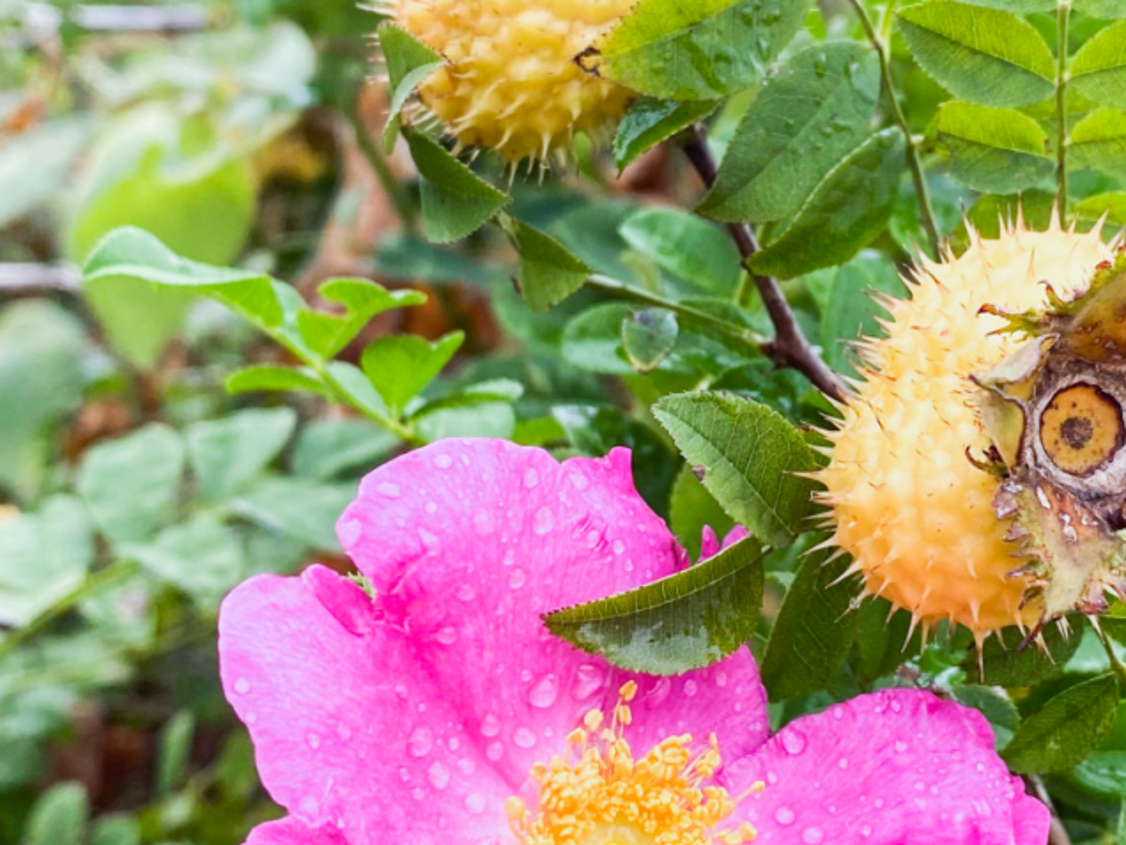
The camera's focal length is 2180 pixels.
Estimate the camera's range to the yellow spiky fruit at 937,431.
Answer: 13.9 cm
Estimate the camera's range to the bright pink petal at 457,651.
Answer: 15.6 cm
Estimate the camera's range to the spiny rose hip at 1056,431.
Answer: 14.1 cm
Tell me how wide the bright pink petal at 457,651 is.
Answer: 3.3 cm
